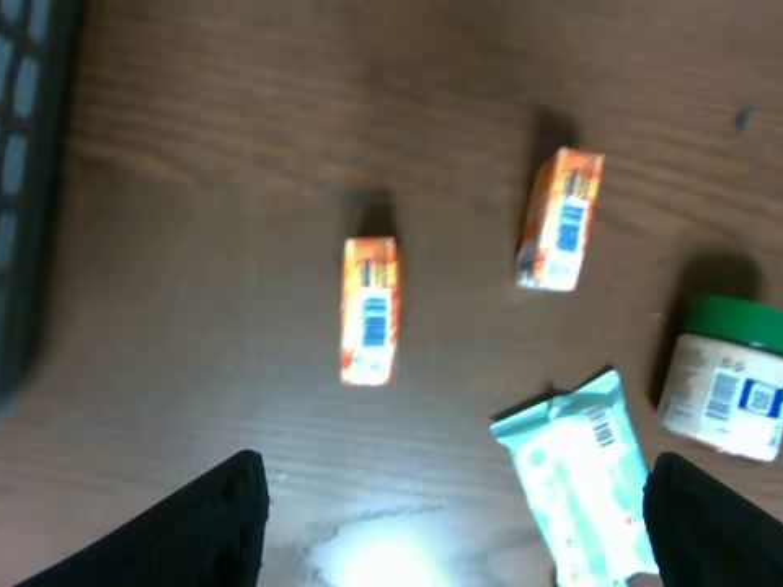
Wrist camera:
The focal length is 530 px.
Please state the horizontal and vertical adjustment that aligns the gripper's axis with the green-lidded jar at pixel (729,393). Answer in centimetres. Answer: 15.0 right and 10.1 down
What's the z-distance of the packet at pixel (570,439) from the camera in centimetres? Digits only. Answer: 31.7
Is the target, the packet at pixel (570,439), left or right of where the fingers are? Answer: right
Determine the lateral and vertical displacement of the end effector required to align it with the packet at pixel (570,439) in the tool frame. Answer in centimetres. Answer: 7.1 right and 14.5 down
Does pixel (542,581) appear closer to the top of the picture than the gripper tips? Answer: no
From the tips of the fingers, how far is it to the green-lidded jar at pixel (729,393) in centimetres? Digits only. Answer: 24.3
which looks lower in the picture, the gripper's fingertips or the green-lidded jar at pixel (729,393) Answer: the gripper's fingertips
